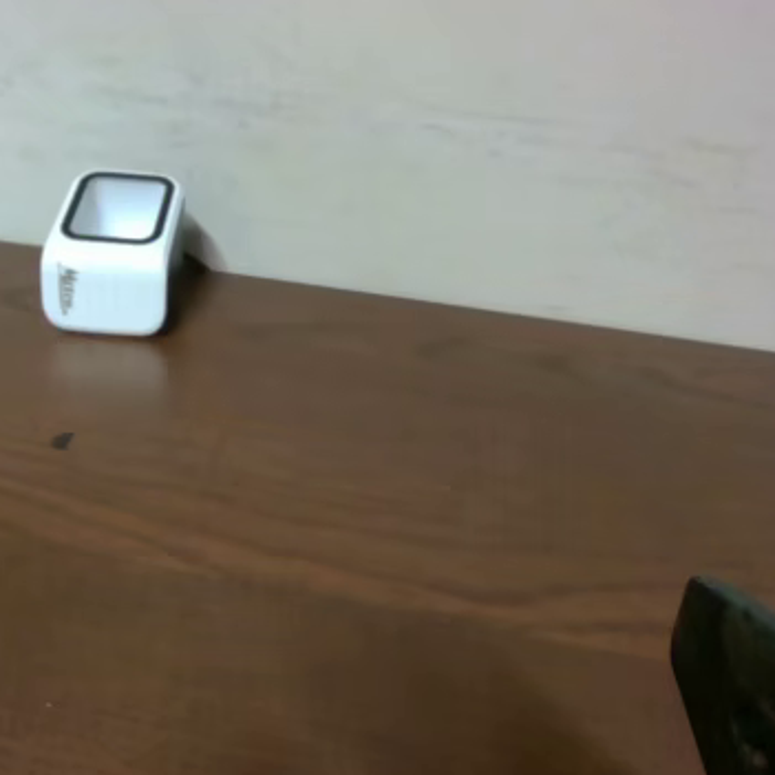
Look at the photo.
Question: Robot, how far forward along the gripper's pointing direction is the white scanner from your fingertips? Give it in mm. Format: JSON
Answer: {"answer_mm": 404}

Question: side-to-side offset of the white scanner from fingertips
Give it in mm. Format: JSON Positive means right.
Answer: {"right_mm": -132}

